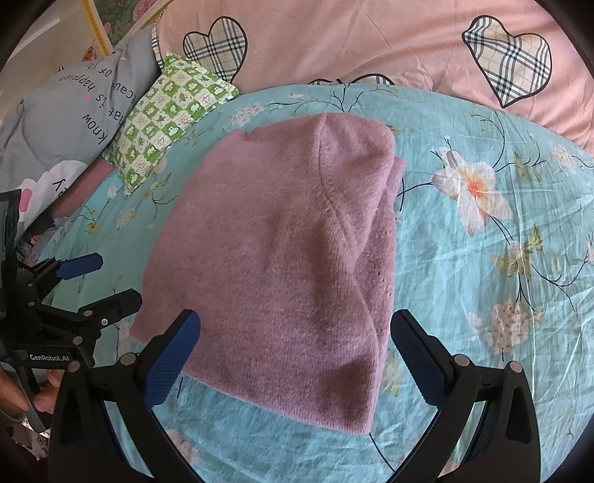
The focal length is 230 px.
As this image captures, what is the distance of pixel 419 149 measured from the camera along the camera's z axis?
0.231 m

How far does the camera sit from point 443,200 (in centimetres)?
20.3

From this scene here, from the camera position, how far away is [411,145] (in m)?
0.235

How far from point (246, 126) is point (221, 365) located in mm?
355

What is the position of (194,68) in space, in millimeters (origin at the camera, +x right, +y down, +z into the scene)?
(-241, -428, 385)

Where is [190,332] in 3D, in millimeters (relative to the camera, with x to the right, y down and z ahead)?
(-48, 39, 91)

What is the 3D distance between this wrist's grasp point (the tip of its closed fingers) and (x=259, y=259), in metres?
0.050

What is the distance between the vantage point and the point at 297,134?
0.777 ft

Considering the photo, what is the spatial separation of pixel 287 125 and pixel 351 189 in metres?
0.145

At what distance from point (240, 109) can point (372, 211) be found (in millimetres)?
363

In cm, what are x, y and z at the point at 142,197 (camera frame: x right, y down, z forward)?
(-30.0, -9.5, 36.8)

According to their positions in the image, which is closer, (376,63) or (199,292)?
(199,292)

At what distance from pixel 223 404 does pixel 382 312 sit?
14.8 centimetres

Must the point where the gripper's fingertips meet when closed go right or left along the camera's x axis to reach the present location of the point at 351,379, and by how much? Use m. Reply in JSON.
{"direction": "right", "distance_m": 0.032}

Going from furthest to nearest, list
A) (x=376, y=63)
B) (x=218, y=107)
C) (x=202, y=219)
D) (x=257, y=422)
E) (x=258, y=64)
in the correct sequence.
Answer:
(x=218, y=107), (x=258, y=64), (x=376, y=63), (x=202, y=219), (x=257, y=422)

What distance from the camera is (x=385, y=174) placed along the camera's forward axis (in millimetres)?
186

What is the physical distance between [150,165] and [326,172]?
1.378 feet

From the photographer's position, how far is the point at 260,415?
0.465 feet

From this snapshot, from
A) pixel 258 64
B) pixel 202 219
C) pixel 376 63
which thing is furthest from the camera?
pixel 258 64

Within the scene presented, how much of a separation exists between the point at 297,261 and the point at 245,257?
40mm

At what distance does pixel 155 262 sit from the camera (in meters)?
0.201

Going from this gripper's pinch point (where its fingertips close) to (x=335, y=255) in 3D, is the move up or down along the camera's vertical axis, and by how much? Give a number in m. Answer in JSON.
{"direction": "up", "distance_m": 0.031}

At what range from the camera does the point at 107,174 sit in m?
0.418

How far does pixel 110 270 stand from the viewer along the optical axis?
290 mm

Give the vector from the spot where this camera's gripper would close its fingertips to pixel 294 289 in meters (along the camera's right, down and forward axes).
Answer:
(-0.001, -0.008, 0.019)

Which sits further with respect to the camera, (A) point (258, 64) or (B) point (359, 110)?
(A) point (258, 64)

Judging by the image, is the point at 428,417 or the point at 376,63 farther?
the point at 376,63
